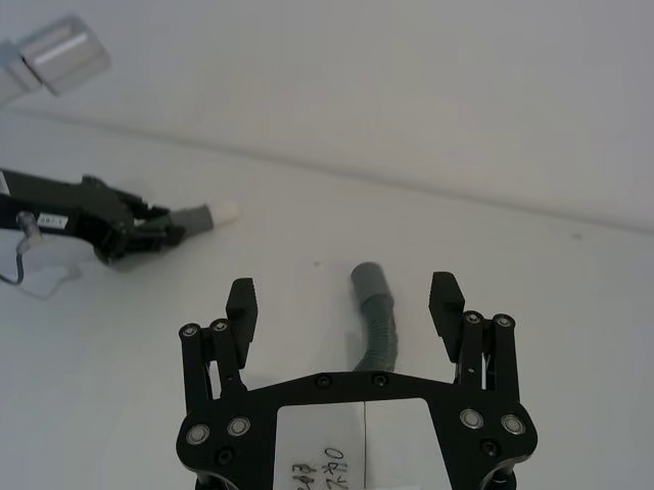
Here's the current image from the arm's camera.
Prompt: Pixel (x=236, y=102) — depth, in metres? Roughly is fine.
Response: 0.44

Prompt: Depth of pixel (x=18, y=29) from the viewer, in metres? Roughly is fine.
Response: 0.45

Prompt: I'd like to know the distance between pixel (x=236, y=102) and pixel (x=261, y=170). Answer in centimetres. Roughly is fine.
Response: 8

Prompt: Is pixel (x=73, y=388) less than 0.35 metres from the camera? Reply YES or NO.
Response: YES

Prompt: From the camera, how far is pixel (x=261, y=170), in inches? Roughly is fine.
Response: 19

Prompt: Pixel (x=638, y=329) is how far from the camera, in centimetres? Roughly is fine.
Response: 33

